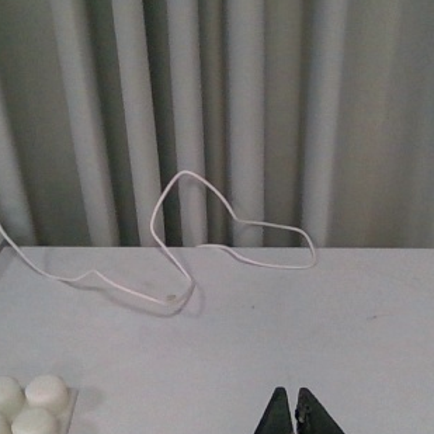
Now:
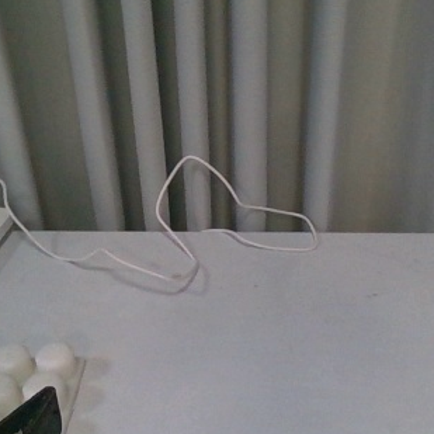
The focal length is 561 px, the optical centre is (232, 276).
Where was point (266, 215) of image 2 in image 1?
[263, 230]
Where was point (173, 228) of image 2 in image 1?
[168, 243]
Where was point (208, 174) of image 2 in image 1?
[204, 189]
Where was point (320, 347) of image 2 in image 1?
[319, 375]
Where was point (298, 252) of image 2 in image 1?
[296, 269]
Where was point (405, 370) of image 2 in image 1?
[406, 400]
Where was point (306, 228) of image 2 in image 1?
[305, 243]
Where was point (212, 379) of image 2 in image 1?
[208, 412]
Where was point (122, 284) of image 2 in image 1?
[116, 305]
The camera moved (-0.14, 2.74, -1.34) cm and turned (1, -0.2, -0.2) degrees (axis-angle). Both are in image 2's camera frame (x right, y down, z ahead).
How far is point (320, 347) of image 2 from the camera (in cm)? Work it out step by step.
Same point in image 1: (319, 375)
Lens distortion: small
Corrected for the turn = (319, 375) rotated by (-1, 0.2, 0.2) degrees = (321, 385)
Disparity in y = 385 - 347 = 38 px
Pixels from centre = 385 - 276 = 109 px
Depth = (focal length × move down - pixels from centre × move ahead) / disparity = (561 × 2.74 - 109 × (-1.34)) / 38 = (1537.14 - (-146.06)) / 38 = 1683.2 / 38 = 44.3 cm
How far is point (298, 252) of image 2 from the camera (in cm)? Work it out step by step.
Same point in image 1: (296, 269)
Lens distortion: small
Corrected for the turn = (296, 269) rotated by (-1, 0.2, 0.2) degrees = (298, 279)
Disparity in y = 279 - 252 = 27 px
Pixels from centre = 279 - 276 = 3 px
Depth = (focal length × move down - pixels from centre × move ahead) / disparity = (561 × 2.74 - 3 × (-1.34)) / 27 = (1537.14 - (-4.02)) / 27 = 1541.16 / 27 = 57.1 cm
